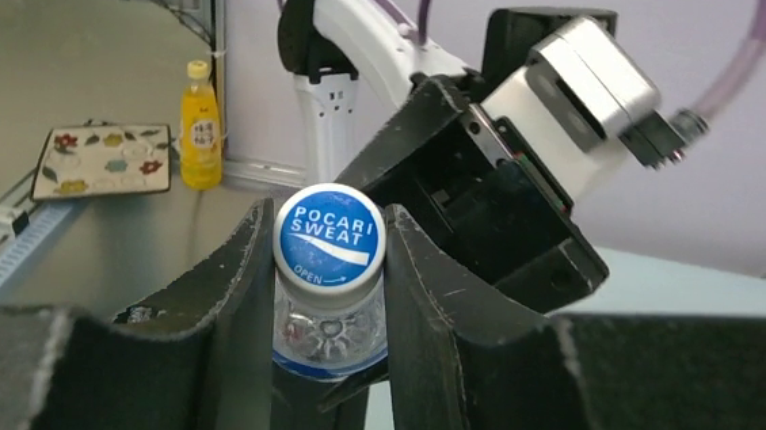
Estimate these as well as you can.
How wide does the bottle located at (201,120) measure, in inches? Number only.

2

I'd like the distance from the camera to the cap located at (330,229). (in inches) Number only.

5

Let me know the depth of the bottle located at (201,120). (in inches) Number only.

33

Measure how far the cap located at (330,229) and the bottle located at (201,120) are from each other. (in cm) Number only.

75

